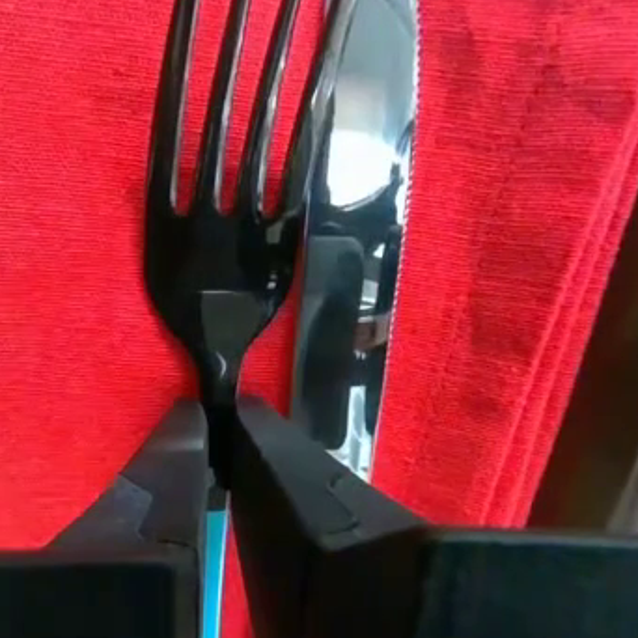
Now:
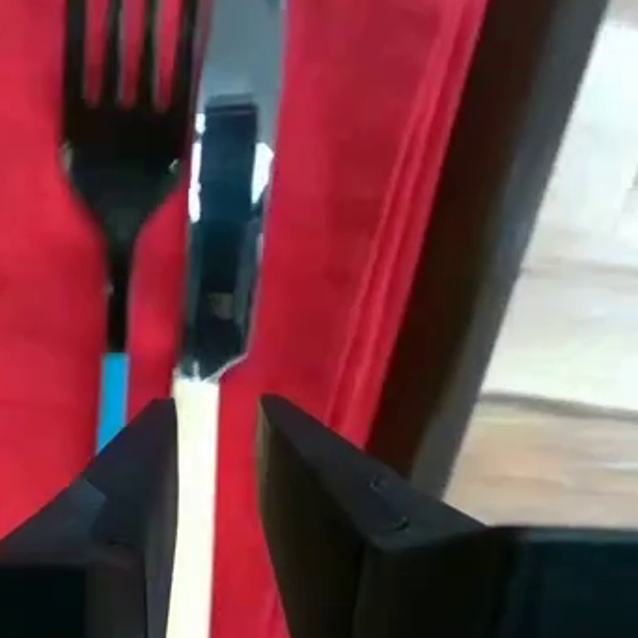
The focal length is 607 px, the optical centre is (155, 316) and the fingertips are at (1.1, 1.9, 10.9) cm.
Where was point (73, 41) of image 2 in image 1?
[163, 138]
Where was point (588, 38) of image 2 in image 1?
out of view
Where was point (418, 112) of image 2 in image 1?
[598, 209]
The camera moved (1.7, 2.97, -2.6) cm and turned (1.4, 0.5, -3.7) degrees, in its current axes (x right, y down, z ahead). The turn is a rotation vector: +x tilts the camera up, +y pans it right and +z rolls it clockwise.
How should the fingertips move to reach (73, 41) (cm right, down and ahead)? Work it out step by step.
Same point in image 1: (163, 138)
Lens distortion: small
With the camera's turn undone = (163, 138) rotated by (-1.4, -0.5, 3.7) degrees = (169, 155)
Parallax in y = 155 − 41 = 114 px
Pixels from centre = 155 − 316 = -161 px
Depth = (focal length × move down − pixels from centre × move ahead) ÷ parallax = (607 × 2.97 − (-161) × (-2.6)) ÷ 114 = (1802.79 − 418.6) ÷ 114 = 1384.19 ÷ 114 = 12.1 cm
Right of the camera = (x − centre x) × depth ÷ focal length = (73 − 155) × 12.1 ÷ 607 = -1.6 cm
Down from the camera = (y − centre y) × depth ÷ focal length = (41 − 316) × 12.1 ÷ 607 = -5.5 cm
From the fingertips = (right, down, depth) − fingertips = (-1.6, -5.5, 12.1) − (1.1, 1.9, 10.9) = (-2.7, -7.4, 1.2) cm
Between the fingers? no
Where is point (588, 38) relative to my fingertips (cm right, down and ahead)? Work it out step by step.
Same point in image 1: out of view, so can't triangulate
Estimated depth ≈ 11.6 cm
Right of the camera ≈ 8.4 cm
Down from the camera ≈ -5.4 cm
From the fingertips = (right, down, depth) − fingertips = (8.4, -5.4, 11.6) − (1.1, 1.9, 10.9) = (7.3, -7.3, 0.7) cm
Between the fingers? no
